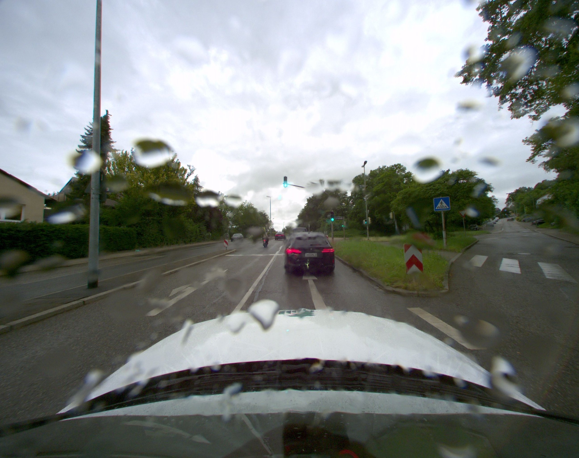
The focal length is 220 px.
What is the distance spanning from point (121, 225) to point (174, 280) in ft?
57.2

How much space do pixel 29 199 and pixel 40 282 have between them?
1737 centimetres

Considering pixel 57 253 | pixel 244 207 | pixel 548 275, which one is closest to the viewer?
pixel 548 275

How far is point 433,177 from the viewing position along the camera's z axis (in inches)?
661

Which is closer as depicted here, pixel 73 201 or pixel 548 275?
pixel 548 275

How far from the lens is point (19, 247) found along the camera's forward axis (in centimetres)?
1140

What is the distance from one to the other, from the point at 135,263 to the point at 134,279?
6.17m

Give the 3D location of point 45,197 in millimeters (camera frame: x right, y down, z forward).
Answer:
(-21928, -2624, 19111)

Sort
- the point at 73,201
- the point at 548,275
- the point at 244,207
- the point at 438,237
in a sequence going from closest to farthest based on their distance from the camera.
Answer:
the point at 548,275, the point at 438,237, the point at 73,201, the point at 244,207

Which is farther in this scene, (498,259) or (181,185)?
(181,185)

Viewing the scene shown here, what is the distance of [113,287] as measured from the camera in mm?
5908

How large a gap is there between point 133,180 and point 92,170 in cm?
1936

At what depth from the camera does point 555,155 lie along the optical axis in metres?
34.4

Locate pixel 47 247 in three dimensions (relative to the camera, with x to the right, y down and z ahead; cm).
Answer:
(-1431, 111, 1260)

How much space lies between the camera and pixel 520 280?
598 centimetres

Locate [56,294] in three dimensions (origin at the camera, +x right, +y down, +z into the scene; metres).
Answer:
(-5.88, 1.63, 5.38)

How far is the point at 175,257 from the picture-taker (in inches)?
580

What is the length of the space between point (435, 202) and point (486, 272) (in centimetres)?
770

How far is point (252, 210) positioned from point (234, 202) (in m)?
9.83

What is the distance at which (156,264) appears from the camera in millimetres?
11137

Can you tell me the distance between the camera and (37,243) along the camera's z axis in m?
12.2

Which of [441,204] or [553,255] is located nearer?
[553,255]

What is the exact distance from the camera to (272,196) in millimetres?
54135
